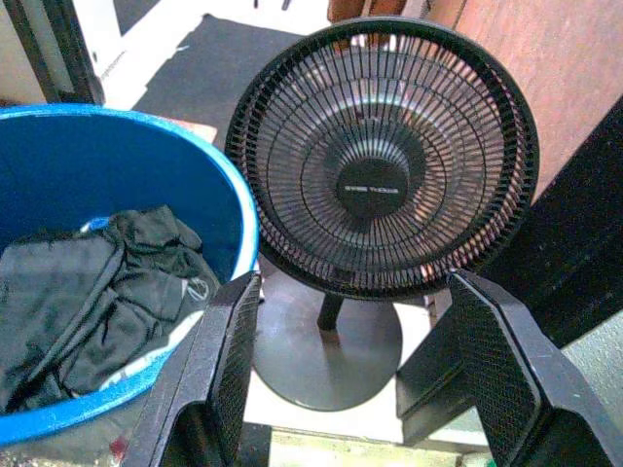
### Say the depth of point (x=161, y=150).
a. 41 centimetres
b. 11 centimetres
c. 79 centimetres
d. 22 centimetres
a.

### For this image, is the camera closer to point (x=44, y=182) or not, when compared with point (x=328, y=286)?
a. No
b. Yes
b.

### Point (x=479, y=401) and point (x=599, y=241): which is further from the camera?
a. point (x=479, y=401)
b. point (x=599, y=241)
b.

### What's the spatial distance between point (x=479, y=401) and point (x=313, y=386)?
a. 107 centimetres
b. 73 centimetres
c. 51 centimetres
b.

